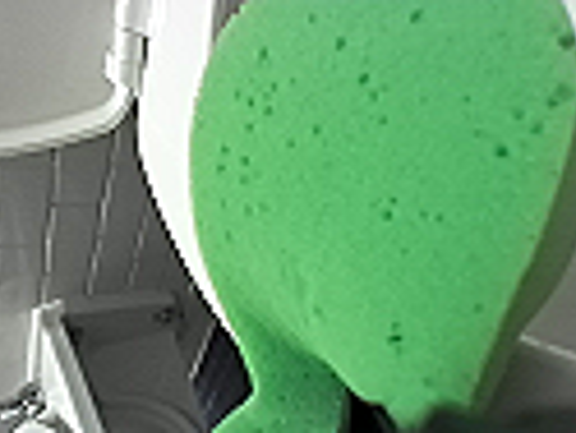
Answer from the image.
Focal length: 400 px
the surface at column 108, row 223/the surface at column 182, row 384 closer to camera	the surface at column 108, row 223
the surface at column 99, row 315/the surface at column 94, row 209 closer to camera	the surface at column 94, row 209
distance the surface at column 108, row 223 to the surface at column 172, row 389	403 mm
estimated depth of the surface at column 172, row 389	911 mm
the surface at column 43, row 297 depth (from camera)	808 mm
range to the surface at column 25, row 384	848 mm
